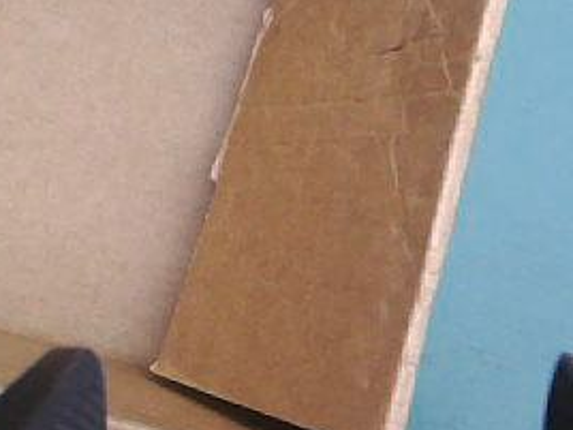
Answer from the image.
The camera sees the spot at [97, 279] at a depth of 313 mm.
The distance from the camera to the spot at [105, 262] is 314 mm.
The camera sees the spot at [97, 24] at a depth of 321 mm.
Straight-line distance, the spot at [97, 279] to the spot at [509, 257]: 129 mm.
The scene depth at the spot at [509, 257] is 338 mm.
The real-world distance between the spot at [180, 167] and the spot at [1, 78] is approximately 60 mm.
